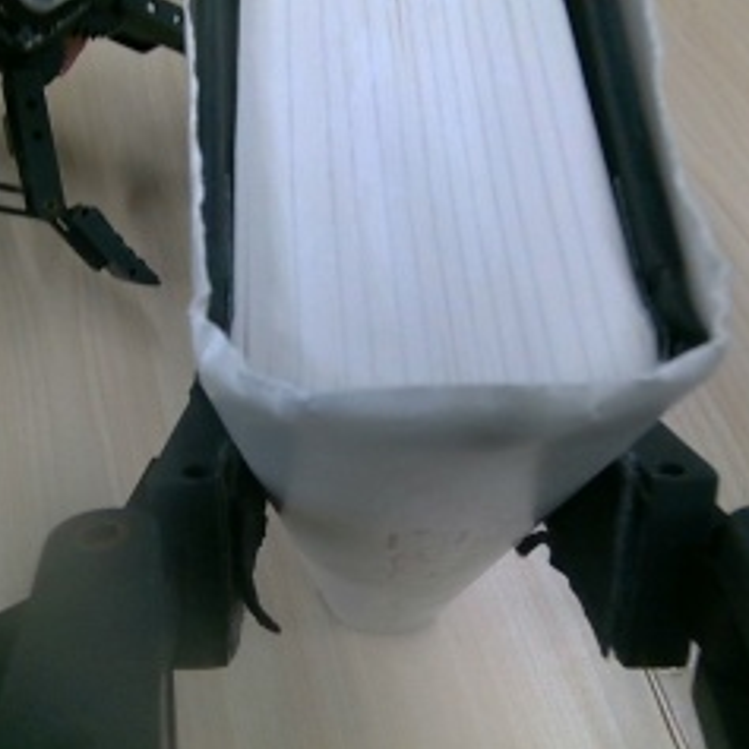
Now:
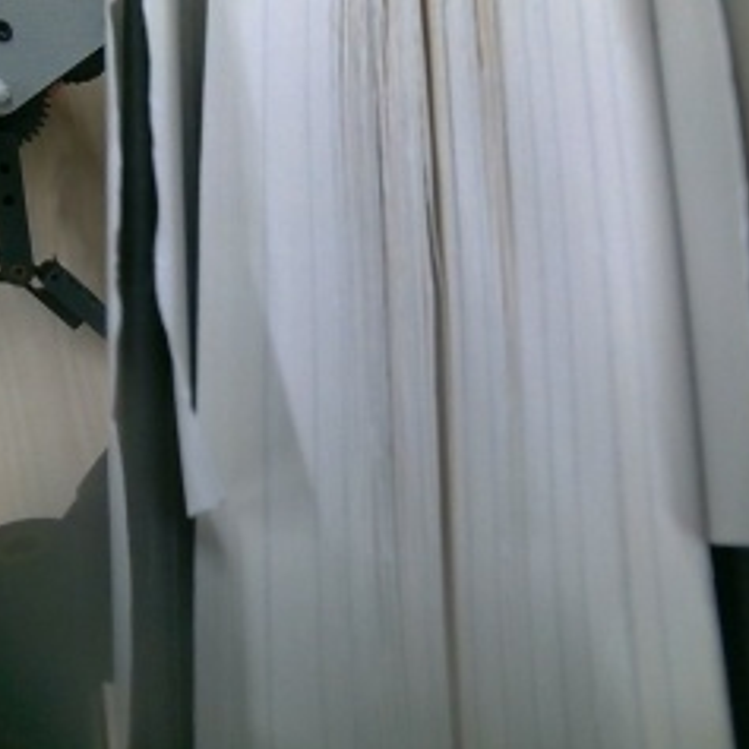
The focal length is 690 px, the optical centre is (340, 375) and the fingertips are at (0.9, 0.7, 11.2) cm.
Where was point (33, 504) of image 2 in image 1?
[54, 500]
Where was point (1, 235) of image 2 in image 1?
[32, 171]
